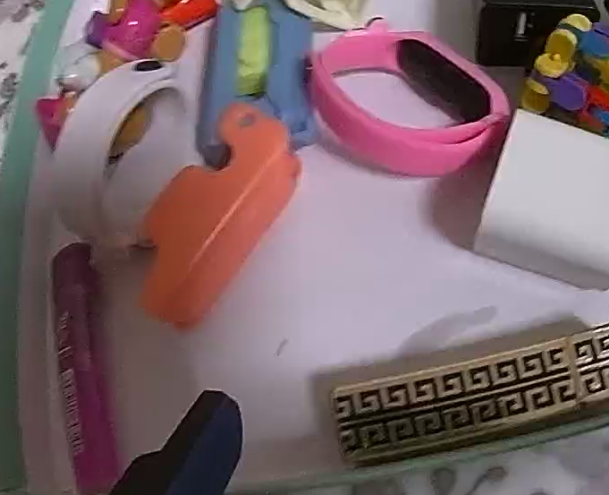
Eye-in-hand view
The purple tube @ (83,352) sits 7 inches from the camera.
The teal-rimmed tray @ (12,173) sits 7 inches from the camera.
The white charger @ (562,209) sits 5 inches from the camera.
The spot at (153,102) sits 7 inches from the camera.
The spot at (189,317) sits 6 inches from the camera.
The gold patterned bar @ (481,396) sits 5 inches from the camera.
Of the spot at (234,287) and the spot at (542,388), the shallower in depth is the spot at (542,388).
